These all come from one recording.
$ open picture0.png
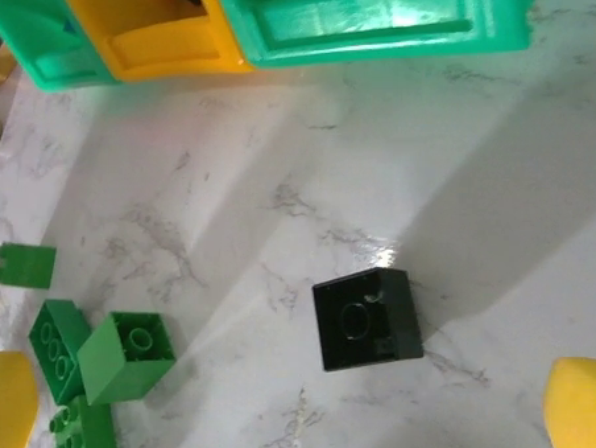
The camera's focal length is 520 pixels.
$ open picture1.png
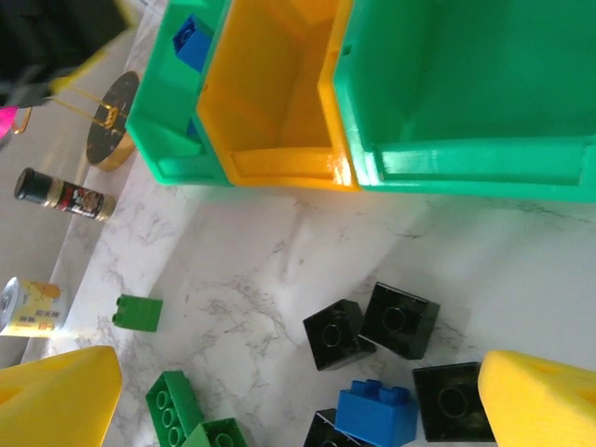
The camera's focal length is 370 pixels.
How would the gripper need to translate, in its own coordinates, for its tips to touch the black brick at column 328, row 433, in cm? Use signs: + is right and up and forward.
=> [1.5, -11.4, 6.4]
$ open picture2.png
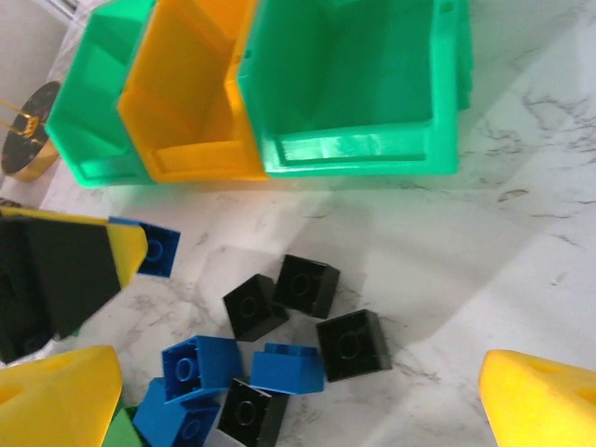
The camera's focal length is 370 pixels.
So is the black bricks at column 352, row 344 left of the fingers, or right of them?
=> right
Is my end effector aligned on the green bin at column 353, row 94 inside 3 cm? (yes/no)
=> No.
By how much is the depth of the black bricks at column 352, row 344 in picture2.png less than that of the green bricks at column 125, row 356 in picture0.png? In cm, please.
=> 7.2
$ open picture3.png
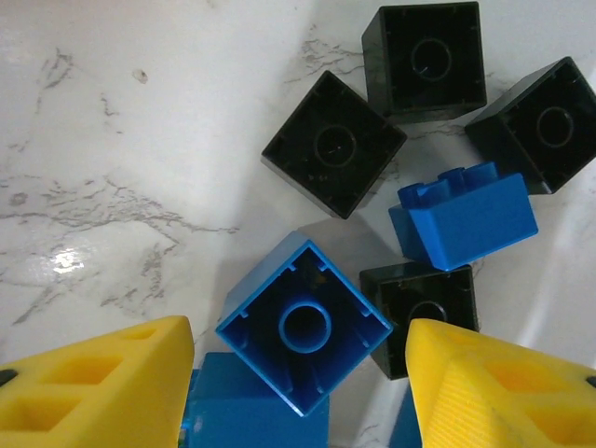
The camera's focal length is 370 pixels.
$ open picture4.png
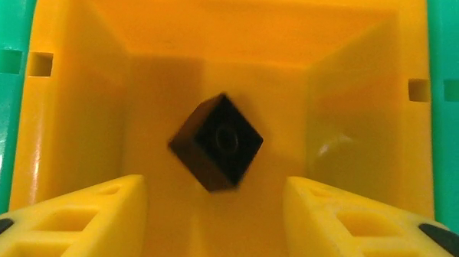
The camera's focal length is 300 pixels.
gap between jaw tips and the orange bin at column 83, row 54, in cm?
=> 6.3
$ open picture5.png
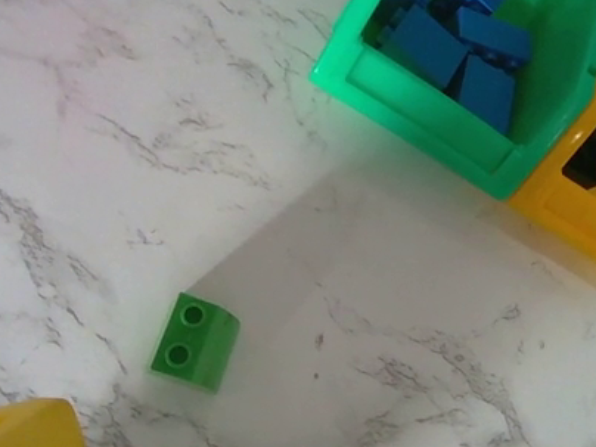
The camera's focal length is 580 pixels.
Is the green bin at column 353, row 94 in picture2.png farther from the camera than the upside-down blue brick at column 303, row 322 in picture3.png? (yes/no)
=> Yes.
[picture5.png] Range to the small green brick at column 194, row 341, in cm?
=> 22.1
